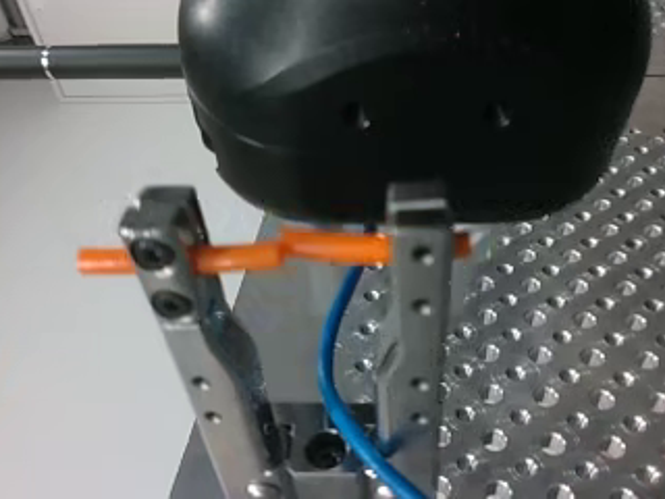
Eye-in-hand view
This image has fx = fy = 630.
Estimate how far the orange tube at pixel 242,250 lies from the black screw at pixel 323,450 in the physical scene.

~4.4 centimetres

Measured from the camera, is the black screw at pixel 323,450 farther than point 578,448?

No

Please estimate how far point 578,448 lies from point 466,298.

~8.0 centimetres

